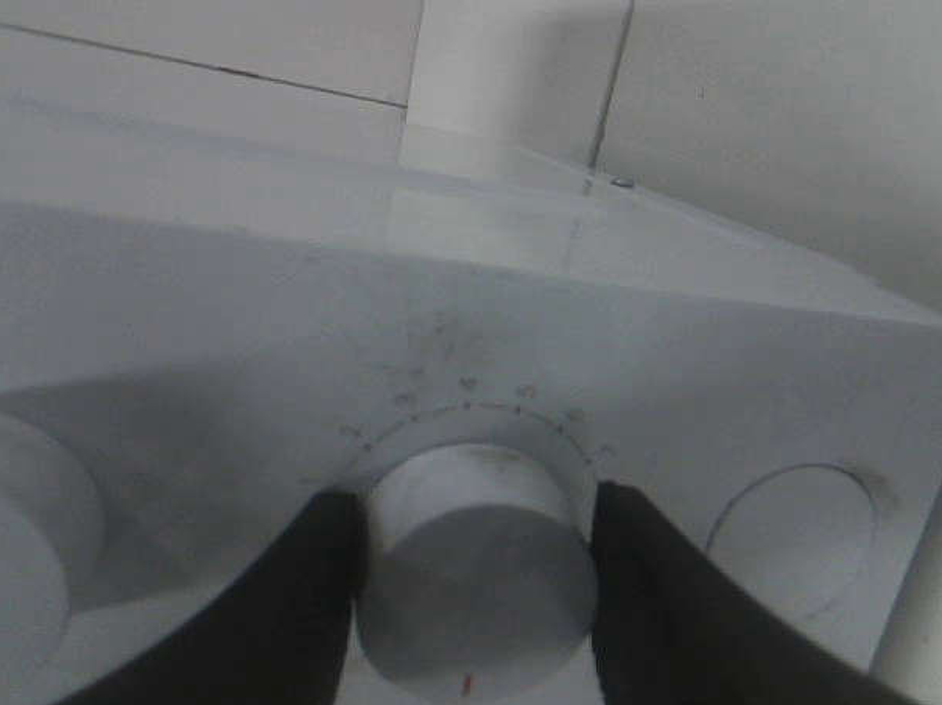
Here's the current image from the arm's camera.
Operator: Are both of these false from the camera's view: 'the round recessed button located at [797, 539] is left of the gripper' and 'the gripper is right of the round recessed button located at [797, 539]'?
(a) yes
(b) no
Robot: a
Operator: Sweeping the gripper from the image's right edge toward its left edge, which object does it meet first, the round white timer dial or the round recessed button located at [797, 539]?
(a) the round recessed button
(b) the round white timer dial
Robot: a
